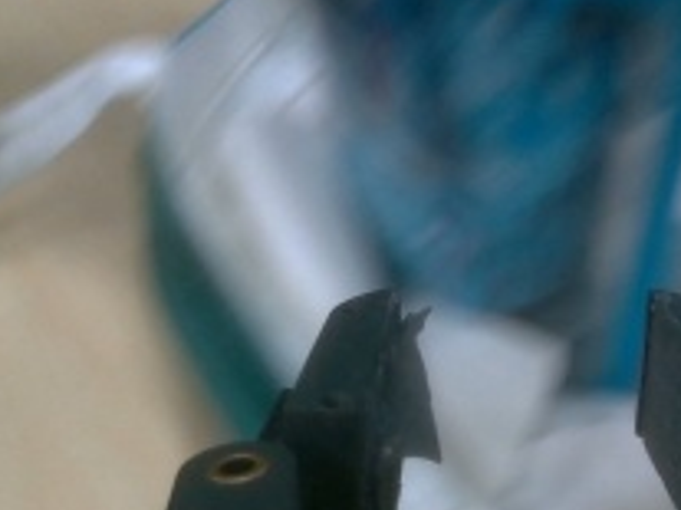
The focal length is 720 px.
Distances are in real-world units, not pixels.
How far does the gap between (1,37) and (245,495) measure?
460 mm

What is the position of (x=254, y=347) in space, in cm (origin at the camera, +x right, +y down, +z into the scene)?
(-2.9, 3.3, 26.1)

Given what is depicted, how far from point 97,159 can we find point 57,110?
1.32 inches

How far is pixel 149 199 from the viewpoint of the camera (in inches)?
13.33

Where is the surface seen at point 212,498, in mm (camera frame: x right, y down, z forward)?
(-11, 21, 64)

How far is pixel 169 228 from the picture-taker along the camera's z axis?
0.321m

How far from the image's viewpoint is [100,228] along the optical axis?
33.1cm

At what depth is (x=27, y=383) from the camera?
28.1cm

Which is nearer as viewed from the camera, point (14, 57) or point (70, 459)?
point (70, 459)

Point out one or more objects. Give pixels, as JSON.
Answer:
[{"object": "pouch", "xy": [534, 100]}]

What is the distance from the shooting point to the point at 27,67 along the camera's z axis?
43.2 centimetres

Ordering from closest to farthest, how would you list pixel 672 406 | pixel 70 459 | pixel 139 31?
pixel 672 406, pixel 70 459, pixel 139 31

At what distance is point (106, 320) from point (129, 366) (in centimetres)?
2.7

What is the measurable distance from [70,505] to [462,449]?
0.130 meters

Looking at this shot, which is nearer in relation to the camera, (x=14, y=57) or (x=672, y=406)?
(x=672, y=406)

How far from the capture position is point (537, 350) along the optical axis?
0.689ft

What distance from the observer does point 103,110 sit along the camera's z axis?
38.8 cm

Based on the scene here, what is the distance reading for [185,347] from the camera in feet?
0.910
